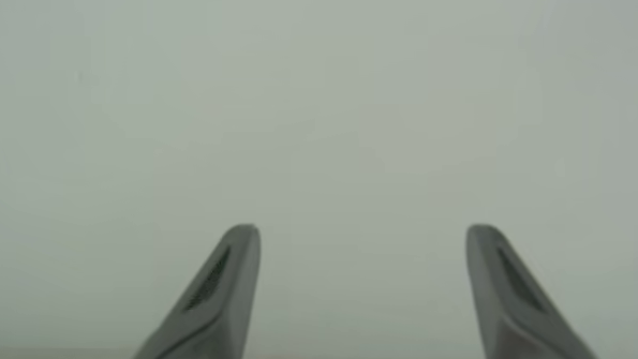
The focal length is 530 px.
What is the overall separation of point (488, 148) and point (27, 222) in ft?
1.96

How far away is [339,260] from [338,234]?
0.112ft

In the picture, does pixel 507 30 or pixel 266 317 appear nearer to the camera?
pixel 507 30

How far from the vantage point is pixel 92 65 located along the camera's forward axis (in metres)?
0.65

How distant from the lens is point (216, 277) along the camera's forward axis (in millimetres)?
95

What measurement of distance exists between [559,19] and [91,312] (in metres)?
0.68

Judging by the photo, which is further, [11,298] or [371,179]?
[11,298]

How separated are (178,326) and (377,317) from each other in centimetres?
58.2

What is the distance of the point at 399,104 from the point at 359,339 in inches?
11.57

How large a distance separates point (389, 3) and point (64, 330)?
61.1 cm

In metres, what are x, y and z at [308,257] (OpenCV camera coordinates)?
(-0.013, 0.094, 0.639)

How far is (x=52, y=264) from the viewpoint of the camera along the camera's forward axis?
2.366 feet

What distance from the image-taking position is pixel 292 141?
0.61m

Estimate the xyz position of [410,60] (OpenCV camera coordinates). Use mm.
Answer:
(98, -129, 566)

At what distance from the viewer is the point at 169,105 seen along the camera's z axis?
0.64m

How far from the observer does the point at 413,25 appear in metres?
0.56

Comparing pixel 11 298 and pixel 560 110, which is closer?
pixel 560 110

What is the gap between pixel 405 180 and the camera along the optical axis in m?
0.59

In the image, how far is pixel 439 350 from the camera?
0.63 metres

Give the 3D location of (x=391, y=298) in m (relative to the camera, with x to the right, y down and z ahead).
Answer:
(0.089, 0.144, 0.627)

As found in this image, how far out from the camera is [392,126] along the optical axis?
585 millimetres
